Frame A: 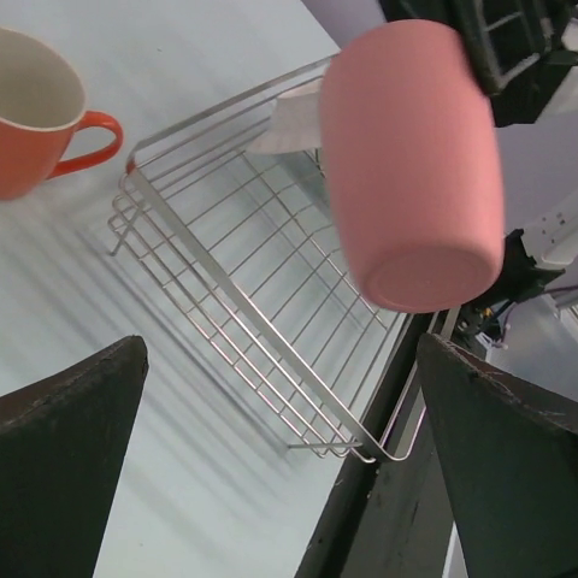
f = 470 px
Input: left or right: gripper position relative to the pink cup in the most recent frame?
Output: left
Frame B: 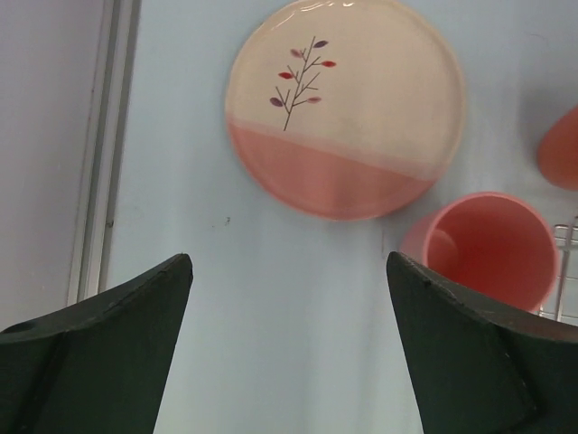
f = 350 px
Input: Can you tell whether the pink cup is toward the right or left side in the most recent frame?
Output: right
